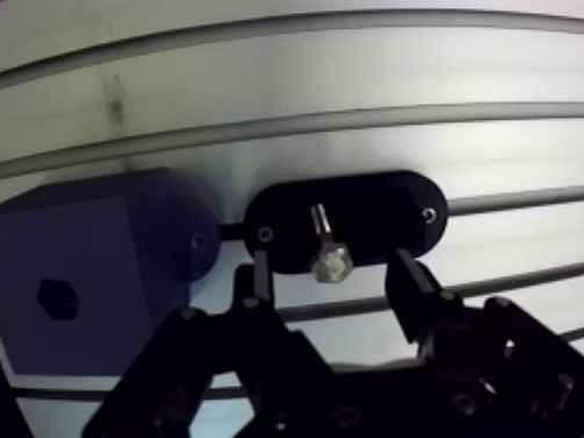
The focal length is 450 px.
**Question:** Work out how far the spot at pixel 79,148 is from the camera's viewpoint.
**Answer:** 215 millimetres

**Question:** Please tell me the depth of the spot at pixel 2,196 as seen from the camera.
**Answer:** 214 millimetres

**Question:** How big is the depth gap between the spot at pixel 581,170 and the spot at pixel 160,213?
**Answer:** 35 millimetres

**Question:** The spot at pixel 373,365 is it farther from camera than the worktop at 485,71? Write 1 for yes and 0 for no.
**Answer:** 1

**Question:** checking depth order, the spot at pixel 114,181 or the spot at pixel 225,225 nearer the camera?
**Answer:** the spot at pixel 114,181

